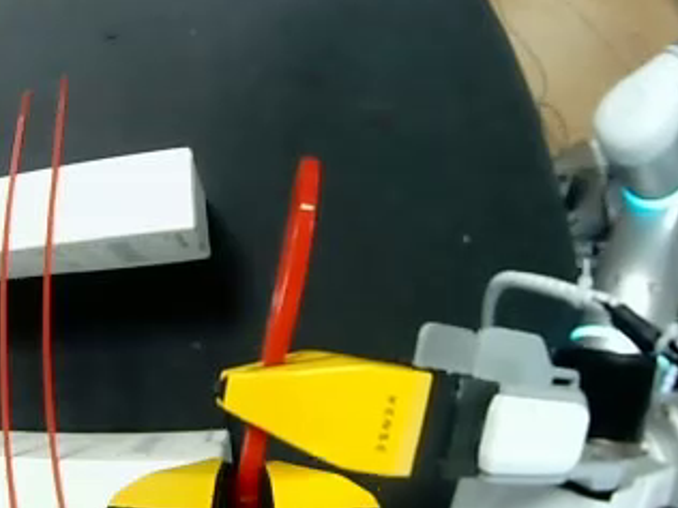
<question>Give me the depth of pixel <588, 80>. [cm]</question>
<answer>157.0 cm</answer>
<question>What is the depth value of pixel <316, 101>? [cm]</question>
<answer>45.2 cm</answer>
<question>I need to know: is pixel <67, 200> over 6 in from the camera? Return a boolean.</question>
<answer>true</answer>
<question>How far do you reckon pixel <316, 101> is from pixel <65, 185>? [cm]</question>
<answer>26.5 cm</answer>
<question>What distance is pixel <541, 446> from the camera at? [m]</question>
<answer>0.105 m</answer>
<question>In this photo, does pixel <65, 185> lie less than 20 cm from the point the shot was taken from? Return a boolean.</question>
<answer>false</answer>
